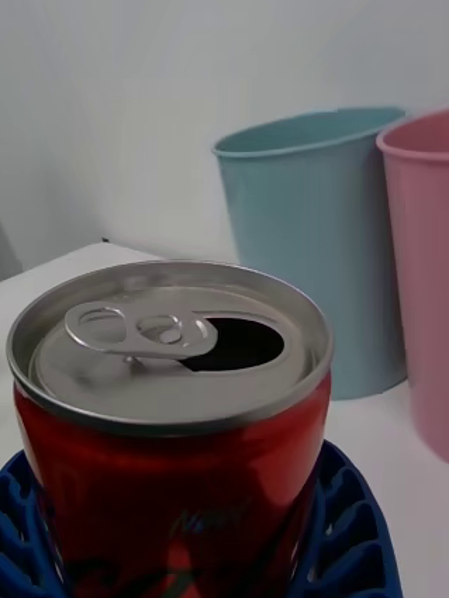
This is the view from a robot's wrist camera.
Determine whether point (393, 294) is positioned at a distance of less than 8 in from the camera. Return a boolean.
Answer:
false
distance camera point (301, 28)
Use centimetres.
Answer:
53.0 cm
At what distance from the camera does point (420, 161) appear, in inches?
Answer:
12.5 in
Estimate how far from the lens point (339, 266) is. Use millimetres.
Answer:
435 mm
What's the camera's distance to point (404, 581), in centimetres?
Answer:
33.4 cm
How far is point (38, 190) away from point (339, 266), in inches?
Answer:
37.2 in
